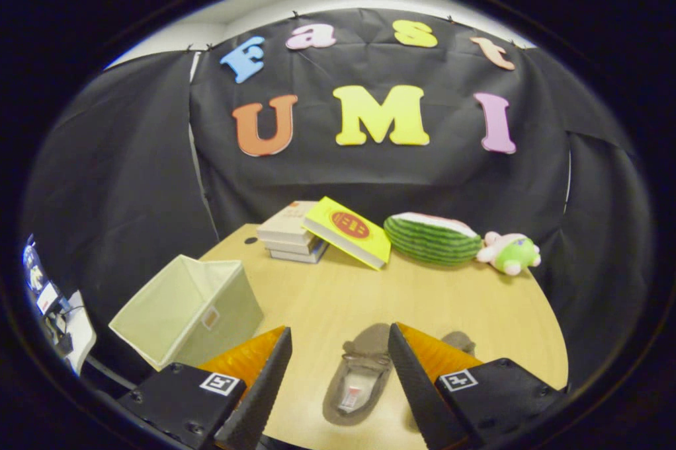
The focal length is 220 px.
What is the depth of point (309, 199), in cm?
91.7
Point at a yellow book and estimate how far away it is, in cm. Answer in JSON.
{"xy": [340, 226], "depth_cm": 62.3}
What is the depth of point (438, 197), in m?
0.787
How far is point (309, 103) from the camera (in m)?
0.702
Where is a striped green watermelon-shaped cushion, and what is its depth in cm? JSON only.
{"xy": [437, 240], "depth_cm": 54.4}
